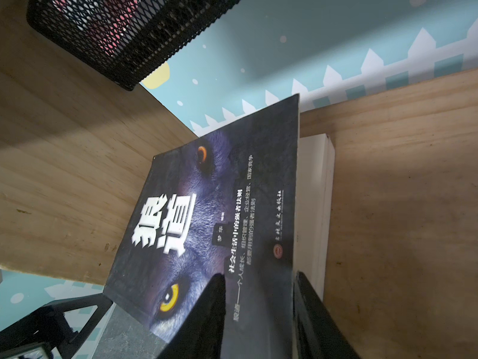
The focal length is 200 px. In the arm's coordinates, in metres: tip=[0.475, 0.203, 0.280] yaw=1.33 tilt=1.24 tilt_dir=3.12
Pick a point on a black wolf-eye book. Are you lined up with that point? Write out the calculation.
Black wolf-eye book: pixel (211, 222)
Spot straight below the gripper: (261, 288)
Gap right in the image: about -0.039 m
Gap up in the image: about 0.043 m
Image right, in the arm's axes = (cos(yaw), sin(yaw)) = (cos(1.33), sin(1.33)) = (0.238, 0.971)
Image up, in the arm's axes = (-sin(yaw), cos(yaw)) = (-0.971, 0.238)
Move = gap right * image right + gap up * image up = -0.039 * (0.238, 0.971) + 0.043 * (-0.971, 0.238) = (-0.051, -0.028) m
New position = tip + move = (0.475, 0.203) + (-0.051, -0.028) = (0.424, 0.175) m
Length of the move = sqrt((-0.051)^2 + (-0.028)^2) = 0.058 m
Lined up (within 0.02 m)? 0.058 >= 0.02, so no
